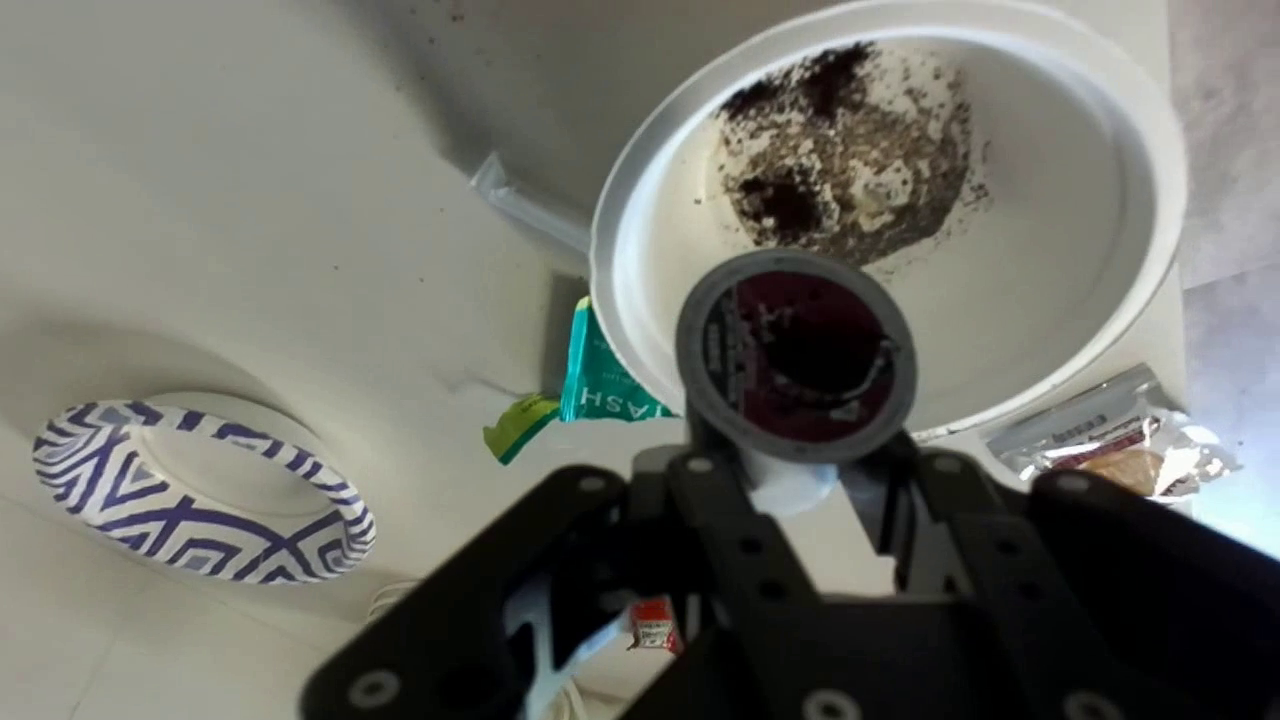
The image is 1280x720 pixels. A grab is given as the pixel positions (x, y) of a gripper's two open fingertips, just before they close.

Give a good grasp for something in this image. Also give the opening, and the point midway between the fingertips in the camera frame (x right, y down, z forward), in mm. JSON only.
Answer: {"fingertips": [[479, 390], [556, 436]], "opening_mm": 43, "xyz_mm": [-56, 23, 329]}

